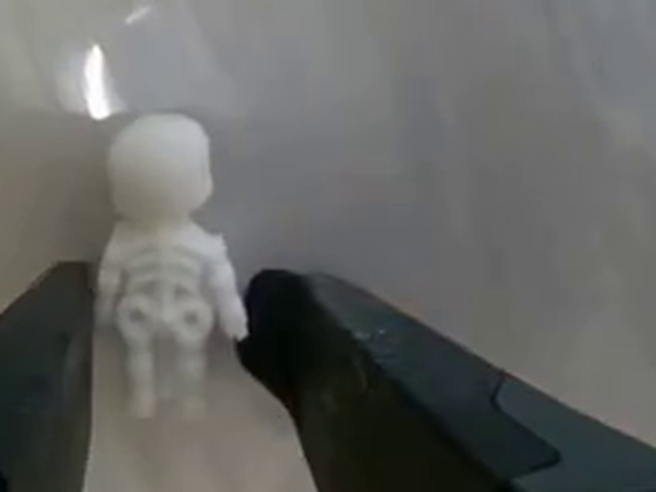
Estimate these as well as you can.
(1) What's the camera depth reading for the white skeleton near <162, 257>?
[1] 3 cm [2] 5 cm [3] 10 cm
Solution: 3
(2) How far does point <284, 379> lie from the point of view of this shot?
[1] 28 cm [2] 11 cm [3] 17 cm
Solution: 2
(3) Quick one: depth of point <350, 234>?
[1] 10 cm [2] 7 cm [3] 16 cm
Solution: 1
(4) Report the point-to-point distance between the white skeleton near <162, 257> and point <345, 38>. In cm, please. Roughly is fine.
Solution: 3 cm
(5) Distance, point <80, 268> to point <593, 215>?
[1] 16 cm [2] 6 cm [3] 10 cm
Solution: 2
